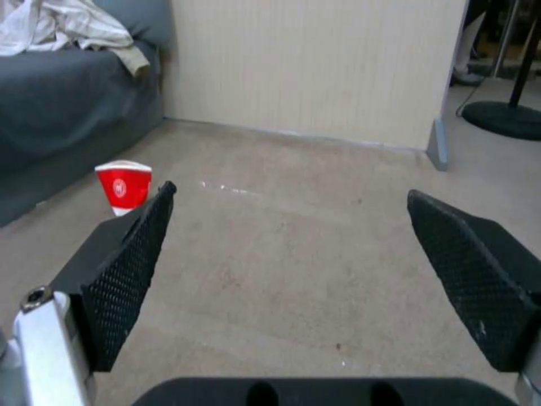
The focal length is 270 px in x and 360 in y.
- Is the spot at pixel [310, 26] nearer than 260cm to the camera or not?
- yes
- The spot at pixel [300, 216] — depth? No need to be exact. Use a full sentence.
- As far as I can tell, the spot at pixel [300, 216] is 78cm from the camera.
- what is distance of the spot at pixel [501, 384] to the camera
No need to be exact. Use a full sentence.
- The photo places the spot at pixel [501, 384] at a depth of 44cm.
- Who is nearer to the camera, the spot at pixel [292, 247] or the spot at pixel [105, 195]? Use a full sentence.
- Of the spot at pixel [105, 195] and the spot at pixel [292, 247], the one nearer the lens is the spot at pixel [292, 247].
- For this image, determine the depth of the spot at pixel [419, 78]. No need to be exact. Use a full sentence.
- The camera sees the spot at pixel [419, 78] at a depth of 103cm.
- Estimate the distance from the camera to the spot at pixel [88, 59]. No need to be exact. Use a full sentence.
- The spot at pixel [88, 59] appears at a camera distance of 87cm.
